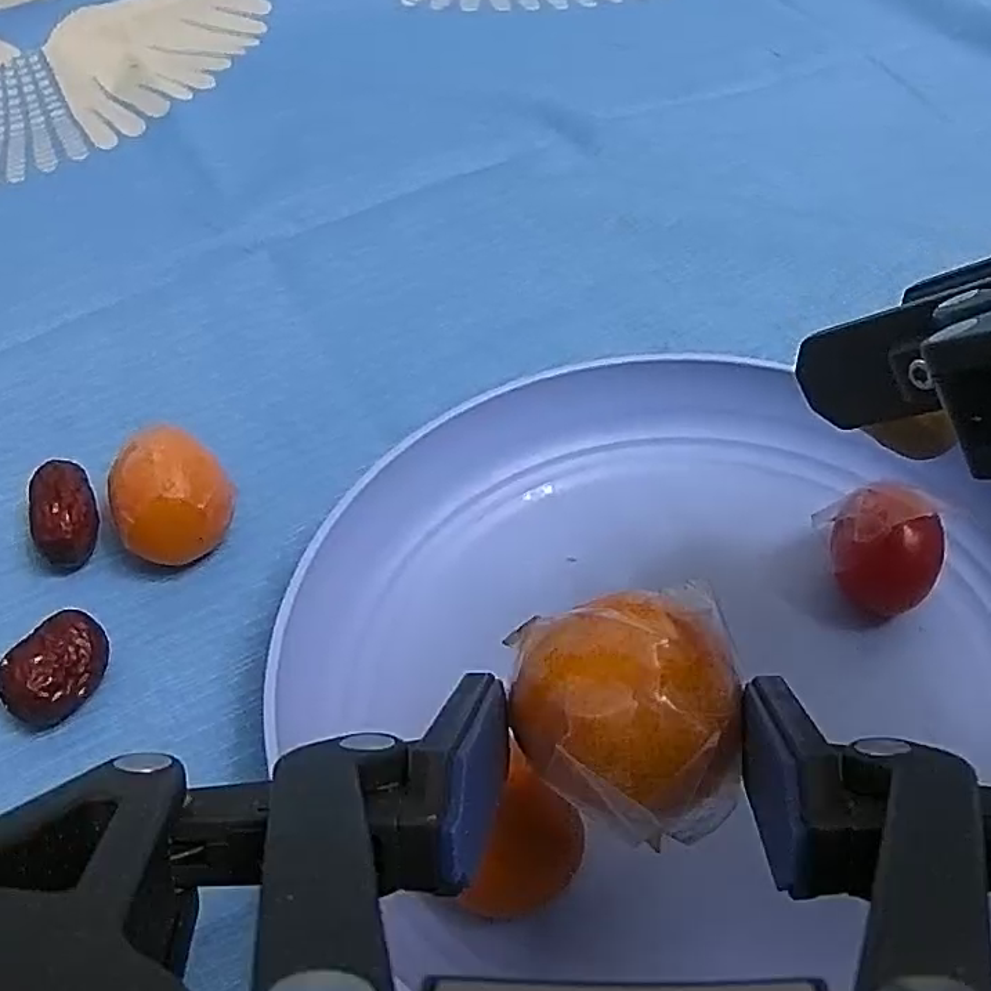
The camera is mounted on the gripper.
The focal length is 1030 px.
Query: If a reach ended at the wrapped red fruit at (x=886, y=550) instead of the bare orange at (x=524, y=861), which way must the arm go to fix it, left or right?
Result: left
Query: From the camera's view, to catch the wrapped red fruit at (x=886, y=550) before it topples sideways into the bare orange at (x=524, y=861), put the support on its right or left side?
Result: left
